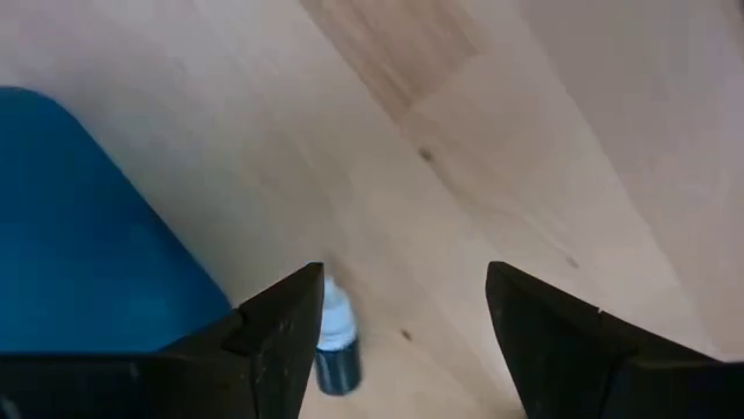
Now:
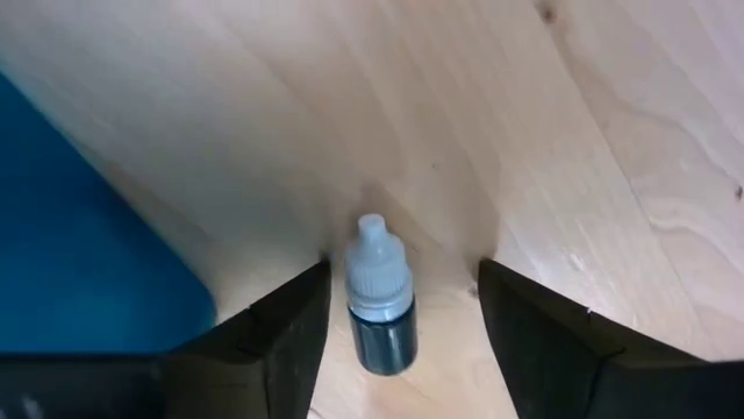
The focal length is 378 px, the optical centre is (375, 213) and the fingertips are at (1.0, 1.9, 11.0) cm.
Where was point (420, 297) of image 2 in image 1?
[363, 337]
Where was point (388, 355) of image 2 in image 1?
[337, 379]
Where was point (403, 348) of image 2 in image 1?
[350, 374]
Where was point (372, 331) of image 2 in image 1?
[325, 357]
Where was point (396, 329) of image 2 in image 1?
[345, 358]
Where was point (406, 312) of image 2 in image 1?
[352, 345]
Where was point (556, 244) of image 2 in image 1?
[460, 300]
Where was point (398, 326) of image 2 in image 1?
[346, 355]
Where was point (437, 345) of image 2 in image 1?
[379, 376]
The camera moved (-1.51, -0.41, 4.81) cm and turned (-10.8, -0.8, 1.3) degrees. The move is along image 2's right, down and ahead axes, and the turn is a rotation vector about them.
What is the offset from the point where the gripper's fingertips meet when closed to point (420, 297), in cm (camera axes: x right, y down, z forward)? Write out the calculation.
In image 1: (363, 337)
Lens distortion: small
With the camera's turn undone = (363, 337) rotated by (10.8, 0.8, -1.3) degrees = (371, 262)
Shift in x = 371 - 420 = -49 px
Pixels from centre = 371 - 375 = -4 px
Depth = (focal length * move right - pixels from centre * move ahead) / shift = (378 * (-1.51) - (-4) * 4.81) / (-49) = (-570.78 - (-19.24)) / (-49) = -551.54 / (-49) = 11.3 cm
Right of the camera = (x - centre x) * depth / focal length = (420 - 375) * 11.3 / 378 = 1.3 cm
Down from the camera = (y - centre y) * depth / focal length = (297 - 213) * 11.3 / 378 = 2.5 cm
Offset = (right, down, depth) - fingertips = (1.3, 2.5, 11.3) - (1.0, 1.9, 11.0) = (0.3, 0.6, 0.3) cm
Between the fingers? yes
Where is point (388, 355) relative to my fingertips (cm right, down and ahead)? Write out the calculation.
In image 1: (337, 379)
Lens distortion: small
With the camera's turn undone = (337, 379) rotated by (10.8, 0.8, -1.3) degrees = (347, 300)
Shift in y = 300 - 355 = -55 px
Pixels from centre = 300 - 213 = 87 px
Depth = (focal length * move down - pixels from centre * move ahead) / shift = (378 * (-0.41) - 87 * 4.81) / (-55) = (-154.98 - 418.47) / (-55) = -573.45 / (-55) = 10.4 cm
Right of the camera = (x - centre x) * depth / focal length = (388 - 375) * 10.4 / 378 = 0.4 cm
Down from the camera = (y - centre y) * depth / focal length = (355 - 213) * 10.4 / 378 = 3.9 cm
Offset = (right, down, depth) - fingertips = (0.4, 3.9, 10.4) - (1.0, 1.9, 11.0) = (-0.6, 2.0, -0.6) cm
Between the fingers? maybe
